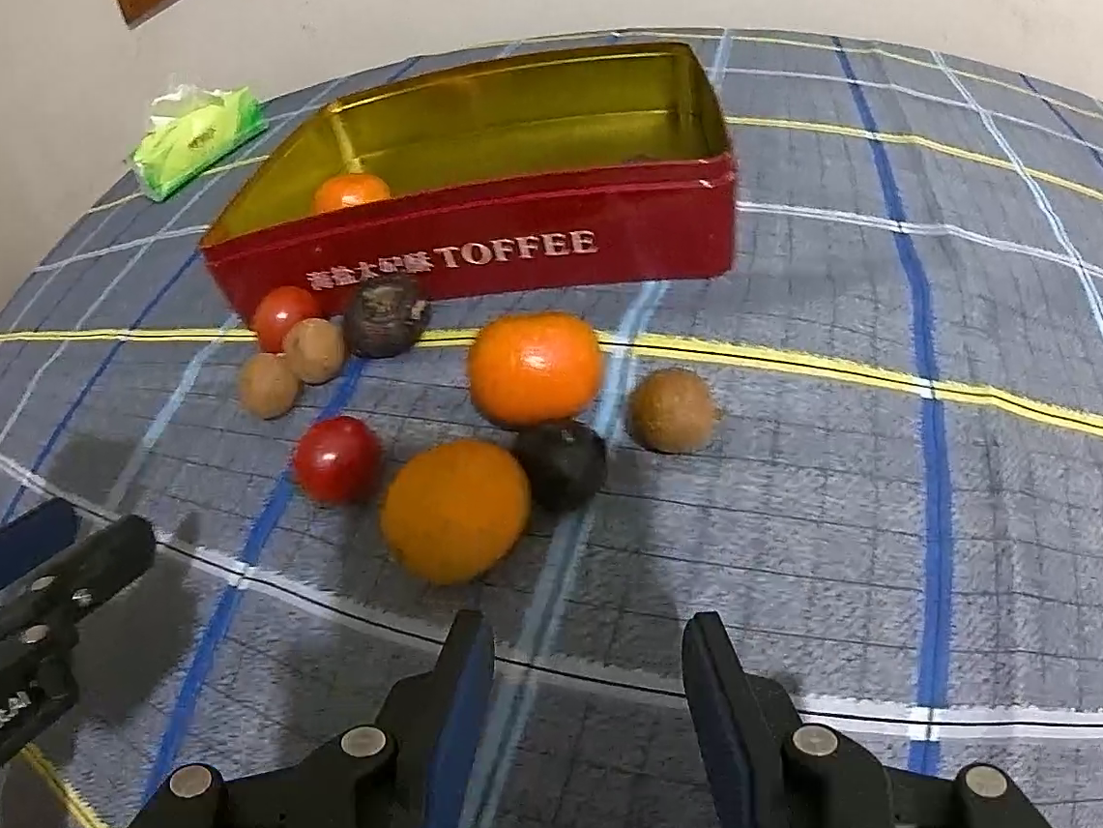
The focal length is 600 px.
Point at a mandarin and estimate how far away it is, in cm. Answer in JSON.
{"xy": [535, 367], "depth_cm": 16.4}
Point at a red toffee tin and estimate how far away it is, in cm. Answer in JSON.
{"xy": [494, 255], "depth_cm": 21.8}
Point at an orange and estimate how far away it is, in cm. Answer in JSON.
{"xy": [455, 512], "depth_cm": 14.3}
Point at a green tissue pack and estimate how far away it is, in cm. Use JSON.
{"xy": [199, 139], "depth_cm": 40.9}
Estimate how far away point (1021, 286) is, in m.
0.20
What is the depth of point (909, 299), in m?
0.20
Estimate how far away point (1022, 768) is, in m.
0.11
